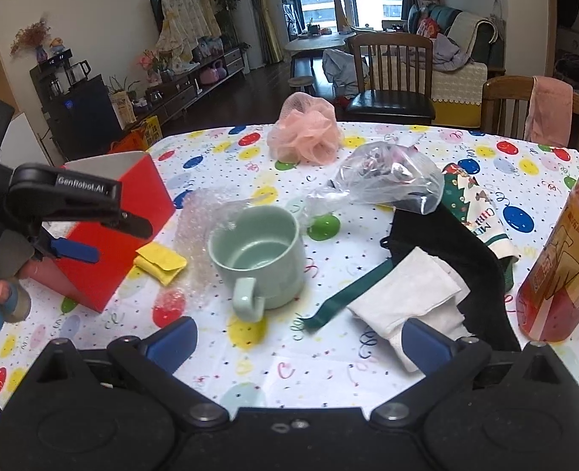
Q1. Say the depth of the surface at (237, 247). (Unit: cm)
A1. 32.3

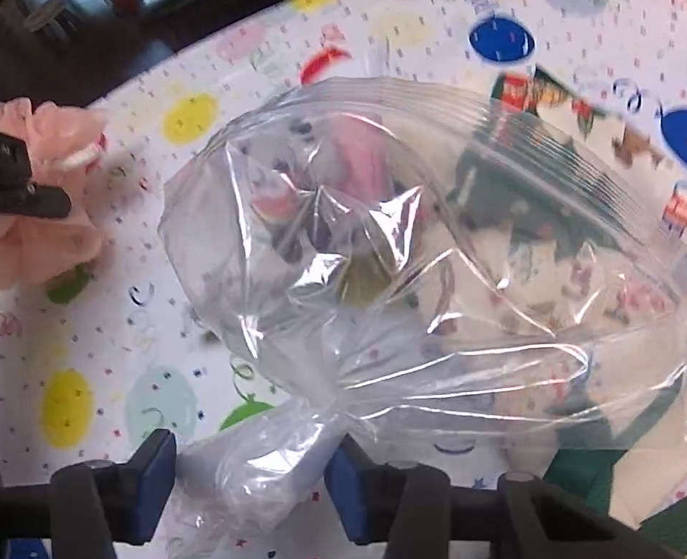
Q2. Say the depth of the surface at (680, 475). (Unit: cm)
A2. 14.4

